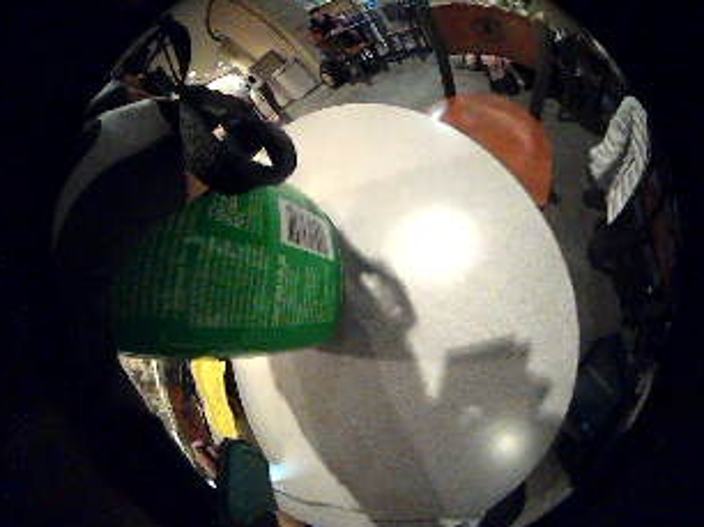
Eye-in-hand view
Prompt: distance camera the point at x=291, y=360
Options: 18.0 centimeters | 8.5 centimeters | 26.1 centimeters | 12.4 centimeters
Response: 12.4 centimeters

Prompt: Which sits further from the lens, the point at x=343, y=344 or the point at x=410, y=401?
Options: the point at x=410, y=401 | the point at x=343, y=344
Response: the point at x=343, y=344

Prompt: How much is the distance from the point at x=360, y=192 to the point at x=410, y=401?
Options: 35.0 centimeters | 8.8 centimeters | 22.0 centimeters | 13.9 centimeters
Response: 13.9 centimeters

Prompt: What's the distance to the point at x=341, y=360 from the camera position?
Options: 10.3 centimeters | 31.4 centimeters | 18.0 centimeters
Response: 10.3 centimeters

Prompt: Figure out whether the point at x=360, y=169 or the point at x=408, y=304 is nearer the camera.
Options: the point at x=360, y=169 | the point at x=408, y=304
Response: the point at x=408, y=304

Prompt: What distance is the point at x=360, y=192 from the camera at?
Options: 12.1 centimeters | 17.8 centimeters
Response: 12.1 centimeters

